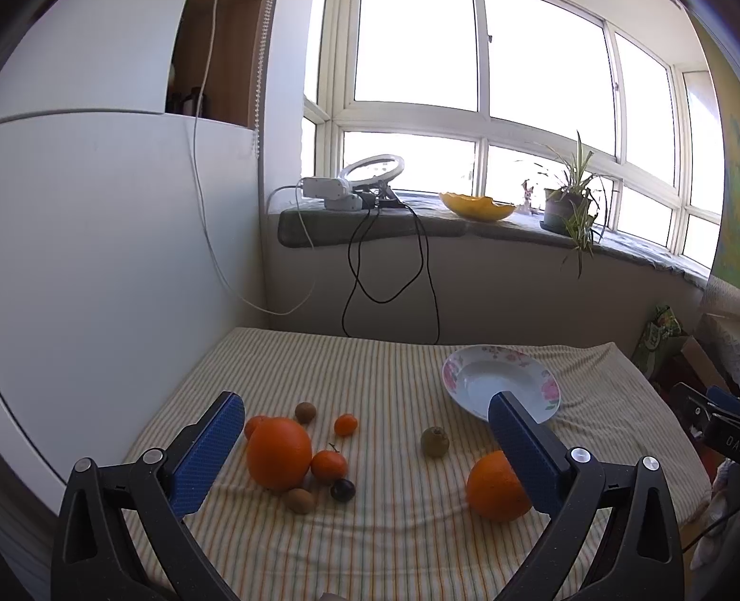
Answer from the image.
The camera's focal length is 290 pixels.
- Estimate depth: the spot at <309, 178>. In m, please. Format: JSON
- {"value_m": 0.639}
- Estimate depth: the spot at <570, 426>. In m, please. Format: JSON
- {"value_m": 0.305}
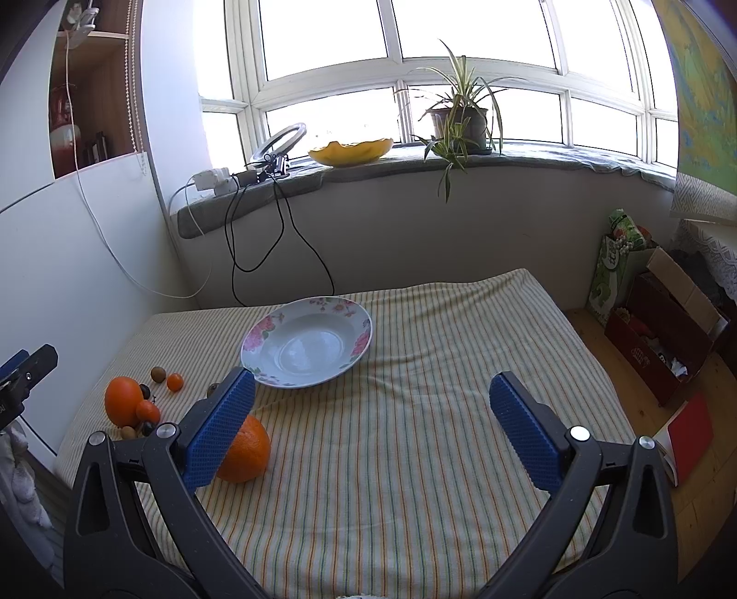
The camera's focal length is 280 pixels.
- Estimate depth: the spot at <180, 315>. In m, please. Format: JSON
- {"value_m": 0.508}
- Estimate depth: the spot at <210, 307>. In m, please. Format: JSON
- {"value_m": 0.729}
